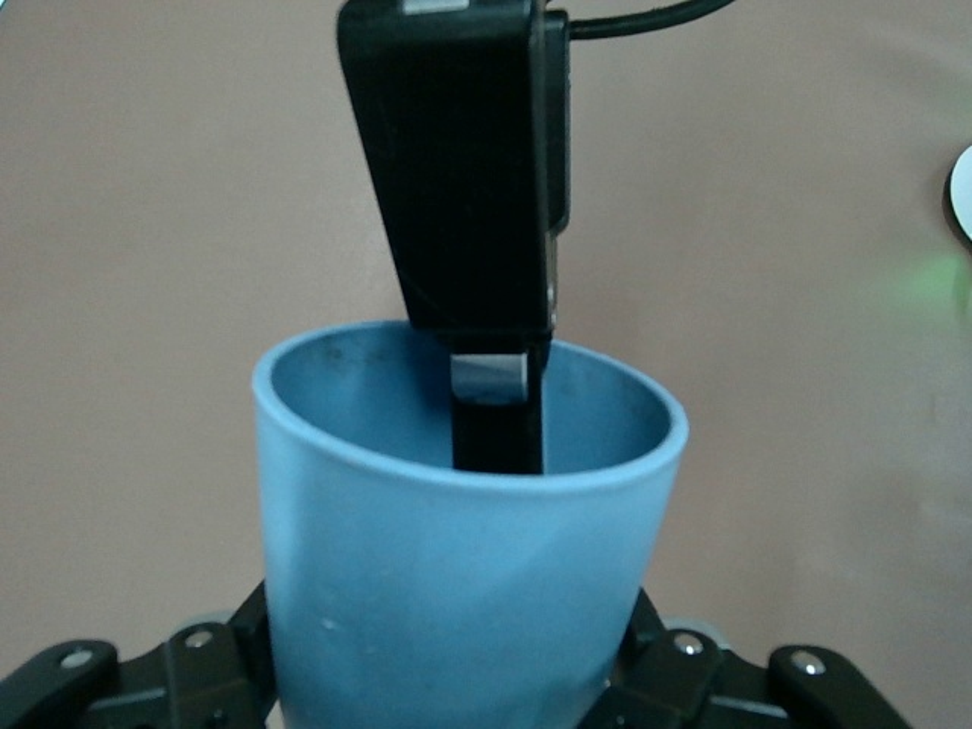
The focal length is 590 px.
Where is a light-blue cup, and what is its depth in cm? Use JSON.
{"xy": [441, 599], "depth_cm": 8.8}
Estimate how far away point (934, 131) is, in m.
0.624
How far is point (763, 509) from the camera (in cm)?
54.1
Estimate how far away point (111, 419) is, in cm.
48.0
